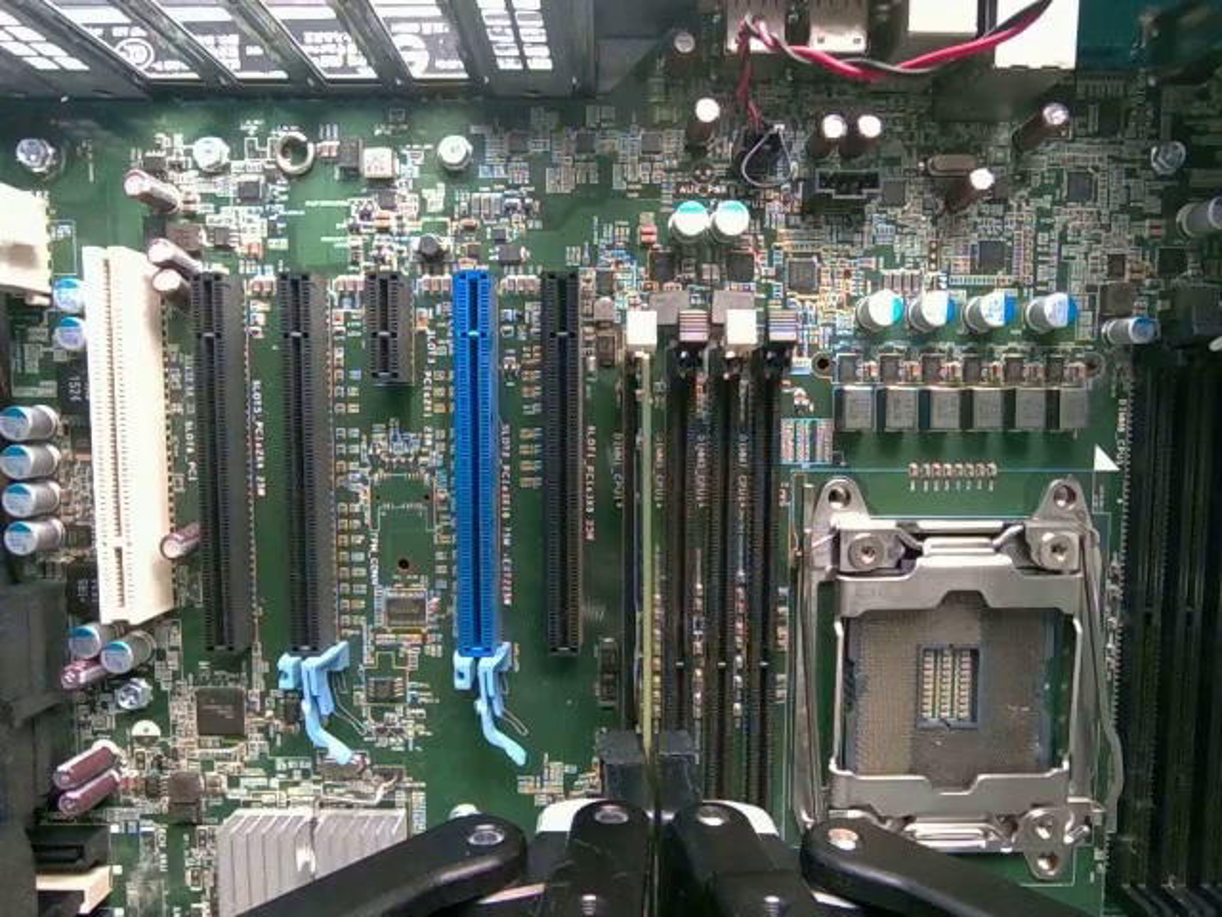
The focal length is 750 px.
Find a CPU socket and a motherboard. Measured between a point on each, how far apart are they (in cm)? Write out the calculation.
CPU socket: at (957, 629), depth: about 18.6 cm
Motherboard: at (472, 449), depth: about 18.0 cm
Difference in the image plane: about 12.8 cm
Depth difference = 18.6 - 18.0 = 0.6 cm
Distance = sqrt(difference in the image plane^2 + depth difference^2) = sqrt(12.8^2 + 0.6^2) = 12.8 cm
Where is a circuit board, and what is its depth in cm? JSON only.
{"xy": [569, 190], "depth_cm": 18.2}
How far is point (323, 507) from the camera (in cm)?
18.4
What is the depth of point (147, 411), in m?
0.178
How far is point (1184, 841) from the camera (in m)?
0.190
